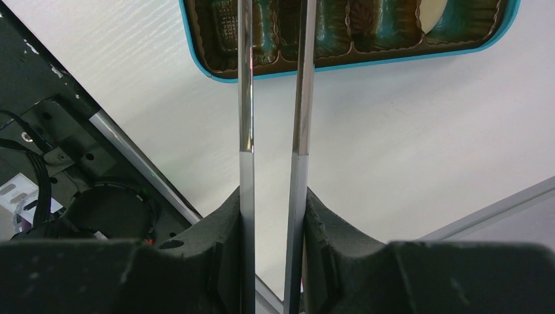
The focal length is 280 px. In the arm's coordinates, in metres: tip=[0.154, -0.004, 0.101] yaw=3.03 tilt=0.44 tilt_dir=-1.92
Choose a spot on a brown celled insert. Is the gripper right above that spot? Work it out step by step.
Brown celled insert: at (368, 31)
Spot straight below the gripper: (261, 126)
Offset right in the picture ≈ 0.073 m
Offset up in the picture ≈ 0.074 m
Picture right, in the arm's axes = (cos(yaw), sin(yaw)) = (cos(3.03), sin(3.03)) = (-0.994, 0.111)
Picture up, in the arm's axes = (-sin(yaw), cos(yaw)) = (-0.111, -0.994)
Move = offset right × picture right + offset up × picture up = 0.073 × (-0.994, 0.111) + 0.074 × (-0.111, -0.994) = (-0.081, -0.065) m
Goal = tip + move = (0.154, -0.004) + (-0.081, -0.065) = (0.073, -0.069) m
Length of the move = √((-0.081)² + (-0.065)²) = 0.104 m
Lined up (within 0.02 m)? 0.104 ≥ 0.02, so no
